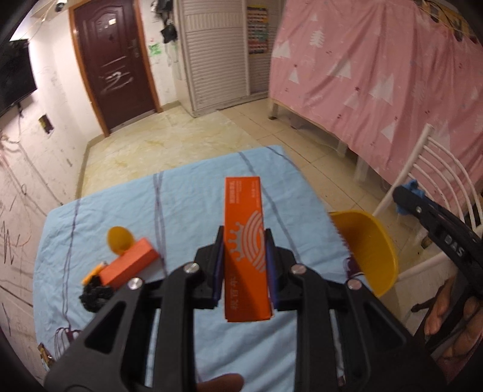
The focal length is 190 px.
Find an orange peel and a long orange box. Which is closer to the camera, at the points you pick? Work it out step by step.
Orange peel: at (119, 238), depth ~ 20.7 cm
Long orange box: at (244, 241), depth ~ 10.2 cm
Compare the depths: 10.2 < 20.7
Answer: long orange box
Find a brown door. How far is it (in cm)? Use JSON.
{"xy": [116, 60], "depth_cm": 144.1}
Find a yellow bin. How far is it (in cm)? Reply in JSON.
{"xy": [367, 247], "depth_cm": 38.8}
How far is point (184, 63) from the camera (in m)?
1.517
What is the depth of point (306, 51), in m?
1.156
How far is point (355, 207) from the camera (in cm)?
114.8
